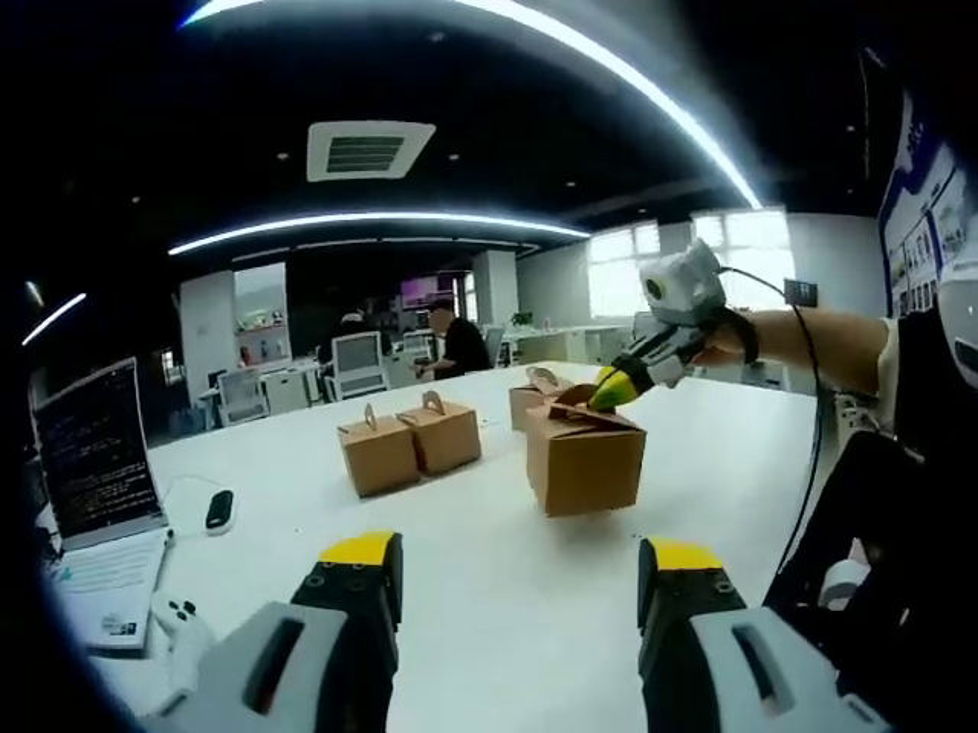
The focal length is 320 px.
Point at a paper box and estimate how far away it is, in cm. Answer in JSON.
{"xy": [443, 426], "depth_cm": 46.0}
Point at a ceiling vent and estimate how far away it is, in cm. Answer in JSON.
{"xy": [364, 148], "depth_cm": 171.1}
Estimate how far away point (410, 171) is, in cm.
242.3
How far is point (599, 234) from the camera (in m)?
5.206
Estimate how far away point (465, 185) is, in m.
2.985
